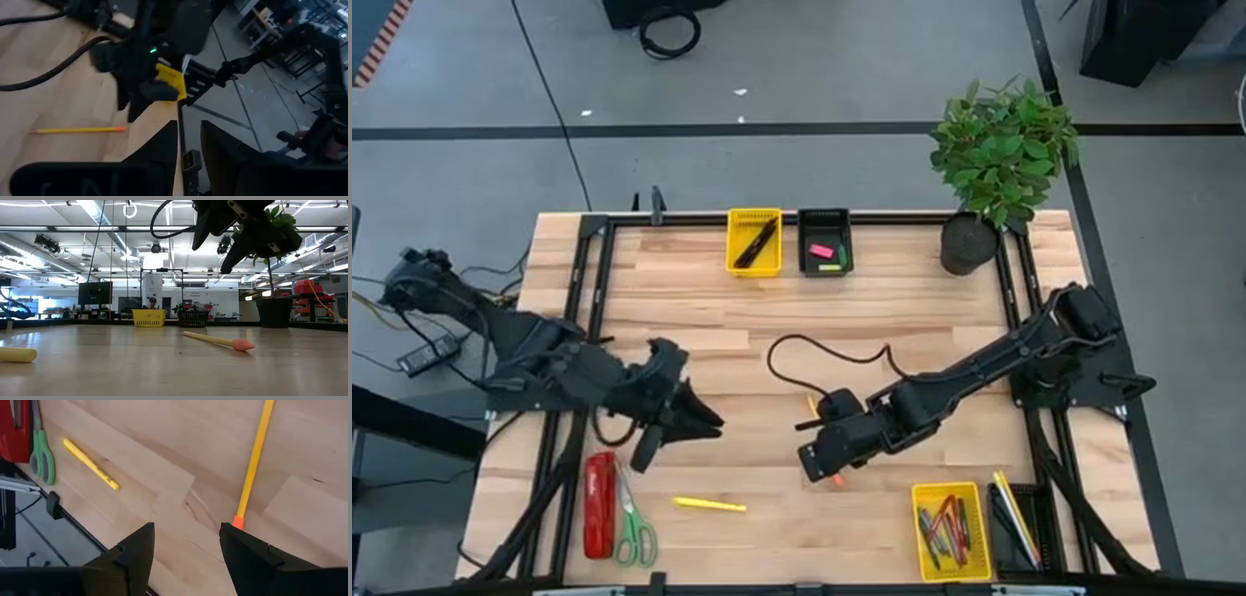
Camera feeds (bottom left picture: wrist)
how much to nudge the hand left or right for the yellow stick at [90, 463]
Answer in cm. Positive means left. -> 13.9
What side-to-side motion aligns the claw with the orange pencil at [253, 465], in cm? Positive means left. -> -6.6
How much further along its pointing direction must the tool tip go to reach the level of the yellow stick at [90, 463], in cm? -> 17.9
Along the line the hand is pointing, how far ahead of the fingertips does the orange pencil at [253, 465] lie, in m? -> 0.072
